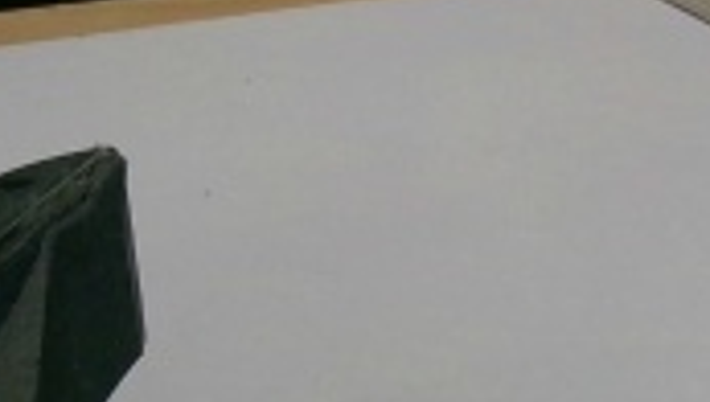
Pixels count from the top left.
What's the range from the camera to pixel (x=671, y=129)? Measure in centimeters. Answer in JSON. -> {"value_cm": 36}
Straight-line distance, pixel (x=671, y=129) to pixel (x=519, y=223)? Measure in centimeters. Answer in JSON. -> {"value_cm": 10}
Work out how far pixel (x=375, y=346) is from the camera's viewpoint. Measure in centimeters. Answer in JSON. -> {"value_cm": 25}
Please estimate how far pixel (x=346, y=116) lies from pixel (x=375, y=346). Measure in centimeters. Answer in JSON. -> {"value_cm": 14}
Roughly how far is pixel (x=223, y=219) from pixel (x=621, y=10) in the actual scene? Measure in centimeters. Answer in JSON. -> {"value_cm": 27}
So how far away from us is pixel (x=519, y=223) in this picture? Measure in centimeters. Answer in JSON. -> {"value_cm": 30}
